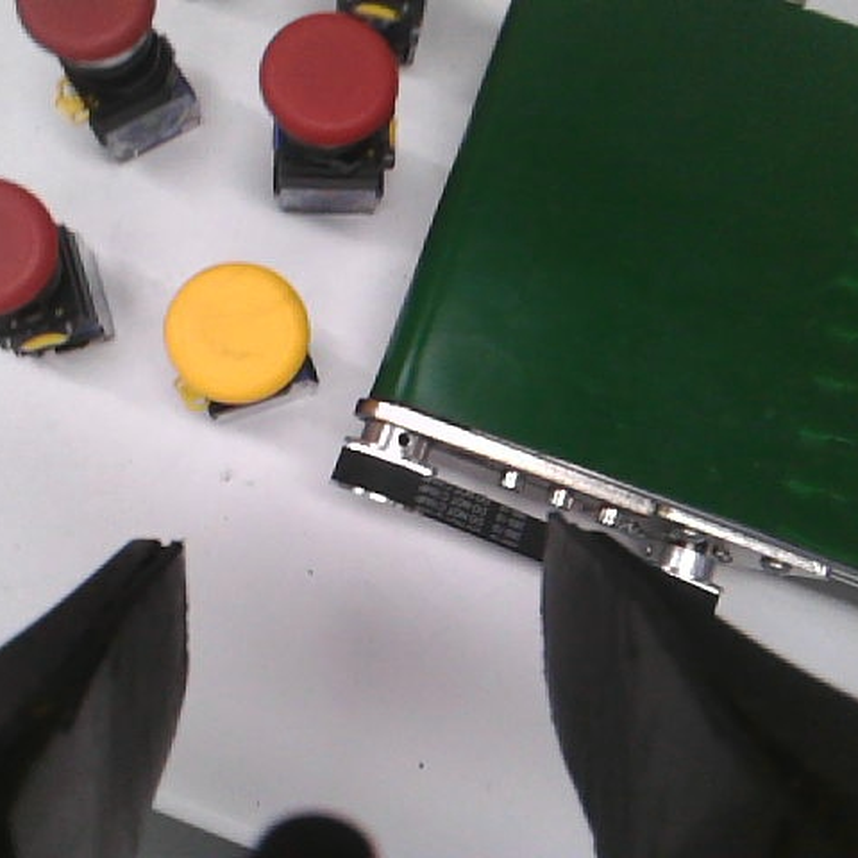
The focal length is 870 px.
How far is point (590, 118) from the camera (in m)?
0.247
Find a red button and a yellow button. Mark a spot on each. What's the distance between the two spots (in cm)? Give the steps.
Red button: pixel (328, 67), depth ≈ 24.0 cm
Yellow button: pixel (236, 329), depth ≈ 23.0 cm
Gap in the image plane ≈ 7.6 cm
Depth gap = 24.0 - 23.0 = 1.0 cm
Straight-line distance = sqrt(gap in the image plane^2 + depth gap^2) = sqrt(7.6^2 + 1.0^2) = 7.7 cm
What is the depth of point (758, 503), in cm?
23.4
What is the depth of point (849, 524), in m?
0.234
